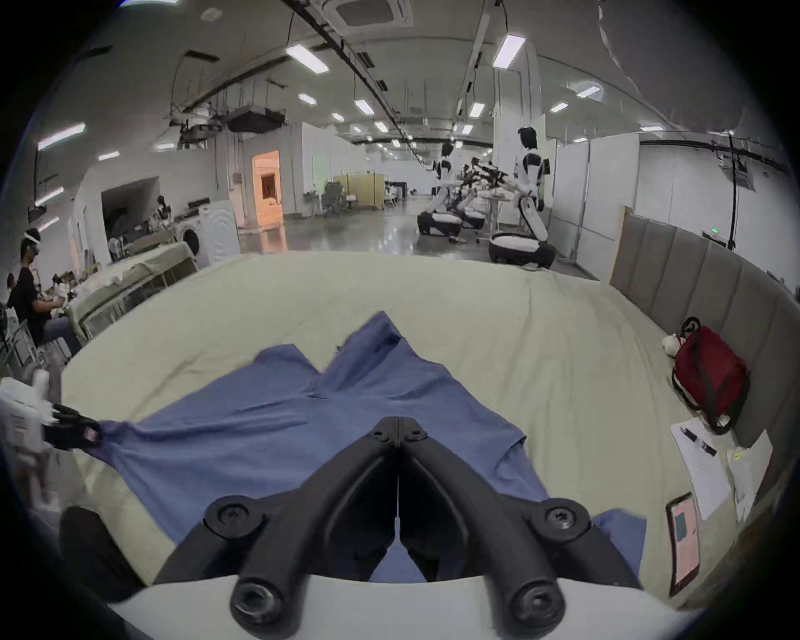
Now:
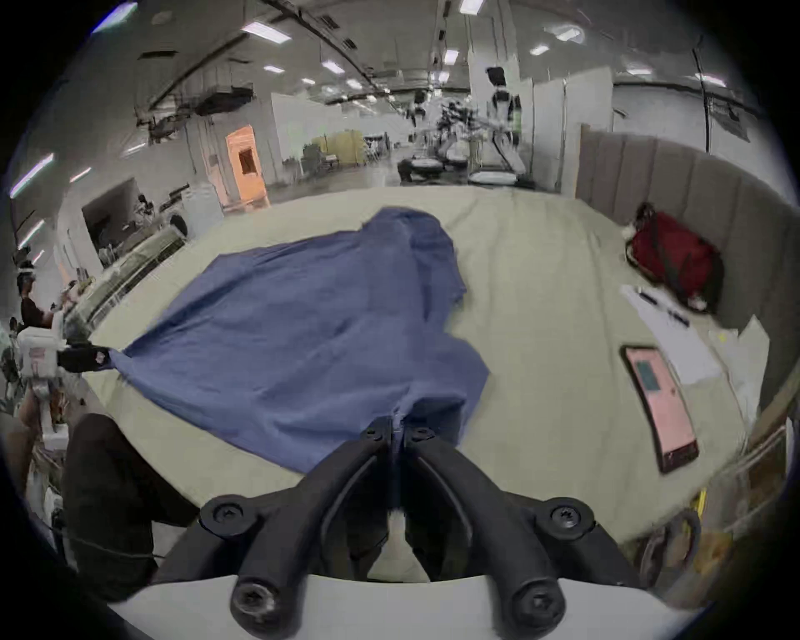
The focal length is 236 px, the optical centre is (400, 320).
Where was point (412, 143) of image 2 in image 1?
[434, 195]
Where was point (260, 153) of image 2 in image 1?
[283, 181]
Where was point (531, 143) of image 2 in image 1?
[551, 206]
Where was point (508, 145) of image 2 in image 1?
[533, 210]
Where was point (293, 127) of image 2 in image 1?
[318, 160]
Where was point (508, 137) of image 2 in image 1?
[534, 202]
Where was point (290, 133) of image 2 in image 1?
[315, 166]
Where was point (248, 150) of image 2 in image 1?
[271, 175]
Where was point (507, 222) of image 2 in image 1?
[570, 337]
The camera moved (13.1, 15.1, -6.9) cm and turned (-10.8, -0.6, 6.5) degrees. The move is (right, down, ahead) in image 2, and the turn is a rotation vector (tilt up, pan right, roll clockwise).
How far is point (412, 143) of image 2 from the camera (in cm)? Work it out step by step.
Same point in image 1: (434, 195)
Lens distortion: too large to triangulate
Depth ≈ 306.0 cm
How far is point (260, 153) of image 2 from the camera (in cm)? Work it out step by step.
Same point in image 1: (283, 181)
Lens distortion: too large to triangulate
Depth ≈ 501.5 cm
